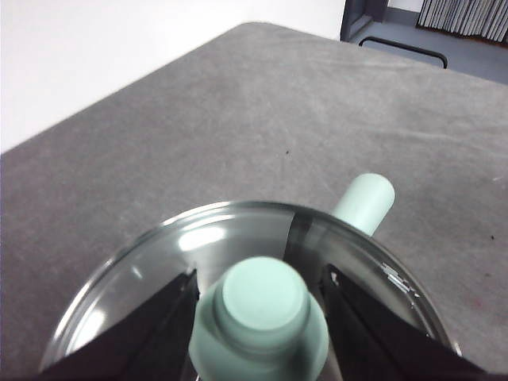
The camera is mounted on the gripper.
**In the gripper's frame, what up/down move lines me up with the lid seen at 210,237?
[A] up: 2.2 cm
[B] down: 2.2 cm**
B

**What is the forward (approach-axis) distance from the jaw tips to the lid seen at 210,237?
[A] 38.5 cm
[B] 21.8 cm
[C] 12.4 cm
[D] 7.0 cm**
D

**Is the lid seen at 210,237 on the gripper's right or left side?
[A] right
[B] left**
B

